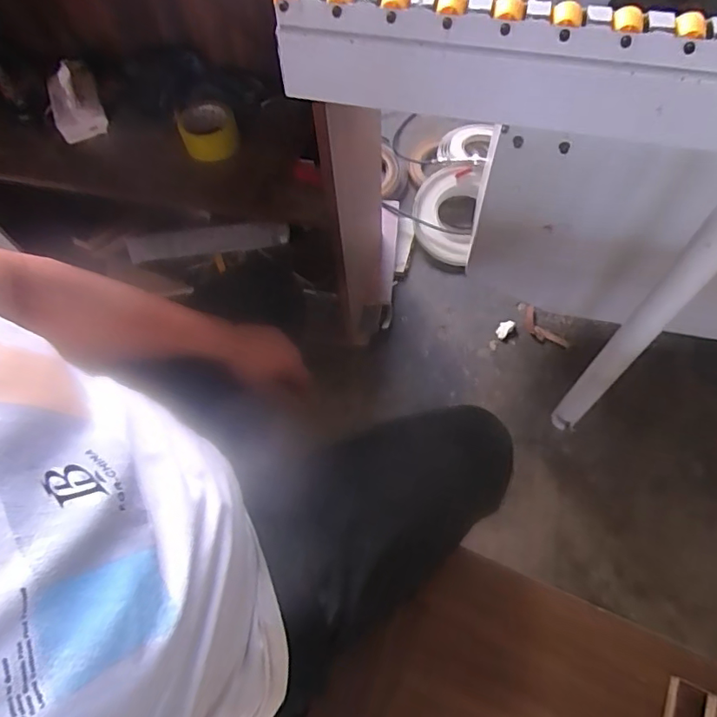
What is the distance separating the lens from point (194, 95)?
0.96 meters

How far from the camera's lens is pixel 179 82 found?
3.175 feet

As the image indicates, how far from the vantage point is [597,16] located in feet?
1.42

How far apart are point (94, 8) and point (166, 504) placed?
102.1 centimetres

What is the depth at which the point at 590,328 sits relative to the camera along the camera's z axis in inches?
50.27

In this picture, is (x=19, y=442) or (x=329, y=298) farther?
(x=329, y=298)

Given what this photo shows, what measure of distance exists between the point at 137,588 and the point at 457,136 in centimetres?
148.8

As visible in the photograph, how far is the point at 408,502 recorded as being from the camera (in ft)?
1.96

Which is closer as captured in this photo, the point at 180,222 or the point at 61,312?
the point at 61,312

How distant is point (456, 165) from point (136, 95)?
0.81 meters

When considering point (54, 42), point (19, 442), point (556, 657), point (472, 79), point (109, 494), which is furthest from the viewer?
point (54, 42)

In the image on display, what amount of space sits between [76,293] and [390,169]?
1.14 metres

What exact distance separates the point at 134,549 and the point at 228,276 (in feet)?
3.34

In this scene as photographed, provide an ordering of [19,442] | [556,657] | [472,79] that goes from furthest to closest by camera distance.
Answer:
[556,657] → [472,79] → [19,442]

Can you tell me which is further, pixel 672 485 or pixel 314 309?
pixel 314 309

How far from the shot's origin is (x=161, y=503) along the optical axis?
1.179 ft

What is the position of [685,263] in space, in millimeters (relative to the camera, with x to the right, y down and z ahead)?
(391, -114, 617)

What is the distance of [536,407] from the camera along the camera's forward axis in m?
1.13

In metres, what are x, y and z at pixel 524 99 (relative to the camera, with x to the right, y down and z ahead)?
(0.156, -0.243, 0.483)

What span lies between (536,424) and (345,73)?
2.719ft

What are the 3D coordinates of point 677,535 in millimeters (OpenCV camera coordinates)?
(635, 352, 1027)

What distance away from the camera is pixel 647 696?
61.0 centimetres

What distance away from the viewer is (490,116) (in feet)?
1.67
